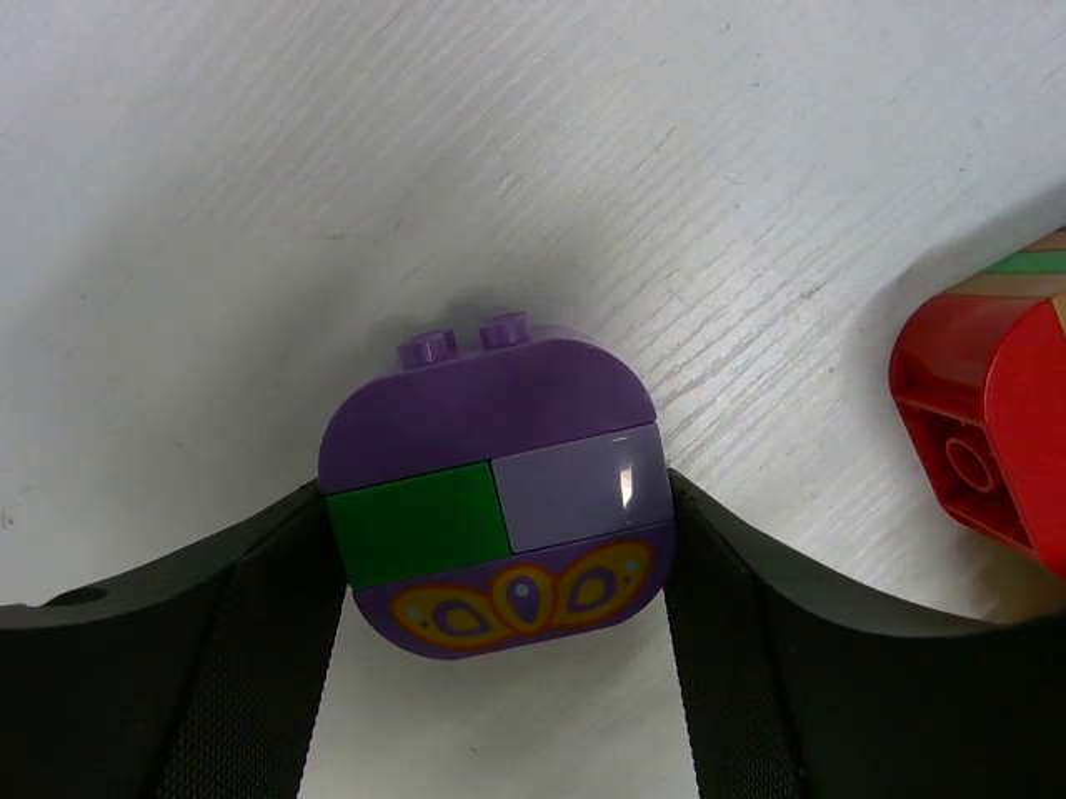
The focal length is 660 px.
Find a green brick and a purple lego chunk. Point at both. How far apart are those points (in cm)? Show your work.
Green brick: pixel (435, 523), depth ~ 12.1 cm
Purple lego chunk: pixel (475, 406), depth ~ 11.9 cm
Offset across the image ~ 2.3 cm
Depth offset = 12.1 - 11.9 = 0.2 cm
Total distance = sqrt(offset across the image**2 + depth offset**2) = sqrt(2.3**2 + 0.2**2) = 2.3 cm
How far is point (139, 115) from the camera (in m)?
0.138
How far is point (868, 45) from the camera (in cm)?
13.8
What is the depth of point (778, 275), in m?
0.147
